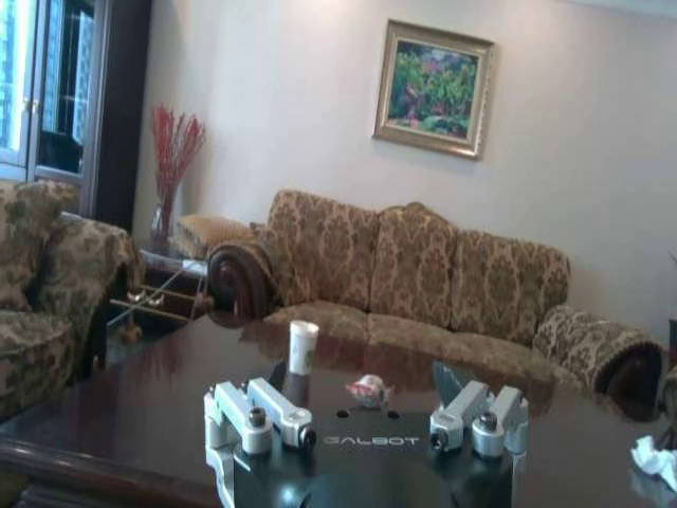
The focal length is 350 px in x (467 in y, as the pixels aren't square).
Find the depth of pixel (580, 305). [centimeters]
256
I want to know how far pixel (551, 135) is from the camera. [centimeters]
257
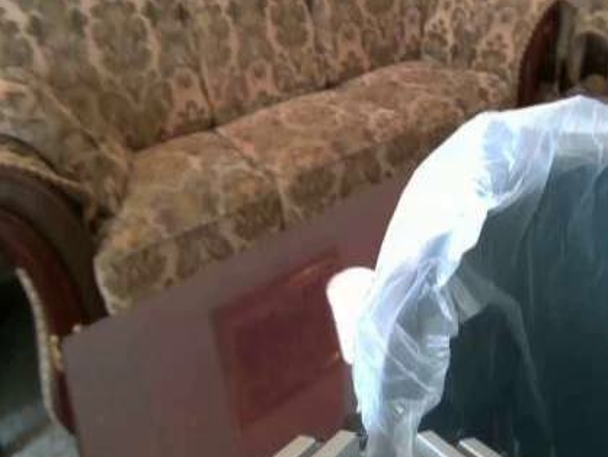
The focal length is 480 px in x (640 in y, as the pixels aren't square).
Find the depth of pixel (288, 364). [centimeters]
76
I want to know how far pixel (364, 98) is from the camera. [centimeters]
196
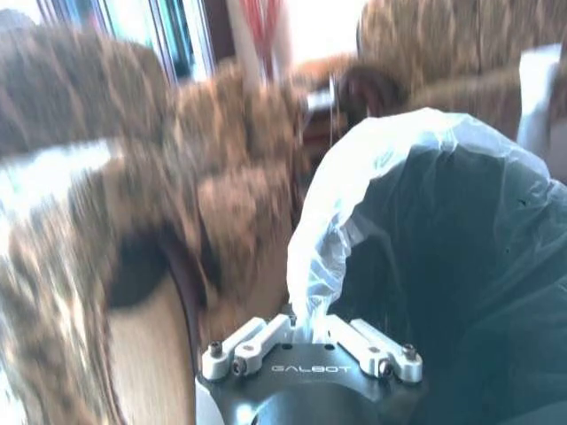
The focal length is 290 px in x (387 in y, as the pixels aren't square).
Find the depth of pixel (184, 42). [centimeters]
244
I want to know how far pixel (277, 18) is from the camera. [centimeters]
255
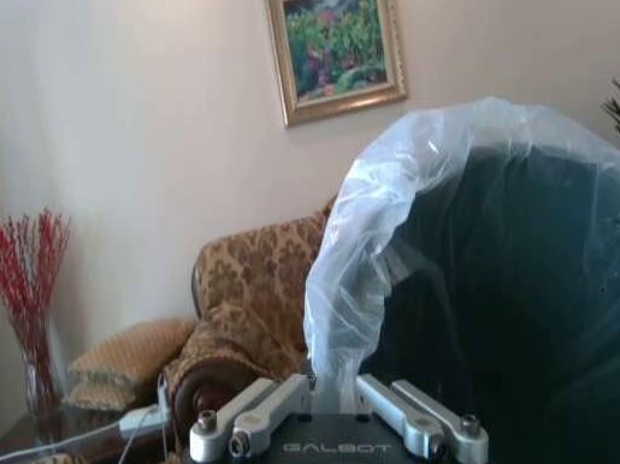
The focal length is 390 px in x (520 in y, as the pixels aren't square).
Find the depth of pixel (129, 272). [centimeters]
217
I want to know how far pixel (94, 185) is from the camera. [centimeters]
215
